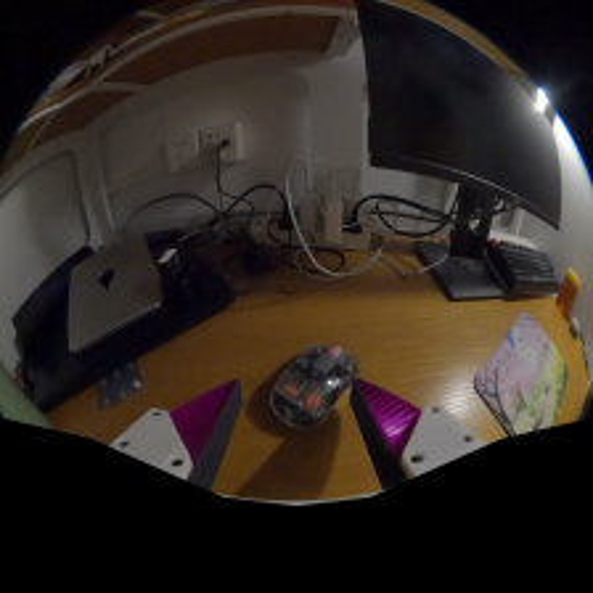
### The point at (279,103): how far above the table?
297 millimetres

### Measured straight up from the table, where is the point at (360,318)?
0 millimetres

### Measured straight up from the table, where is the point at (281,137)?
211 millimetres

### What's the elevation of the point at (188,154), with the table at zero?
204 millimetres

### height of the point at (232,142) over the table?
211 millimetres

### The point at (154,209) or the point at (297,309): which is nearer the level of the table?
the point at (297,309)

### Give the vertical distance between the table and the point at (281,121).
250 millimetres

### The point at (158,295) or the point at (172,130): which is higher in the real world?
the point at (172,130)

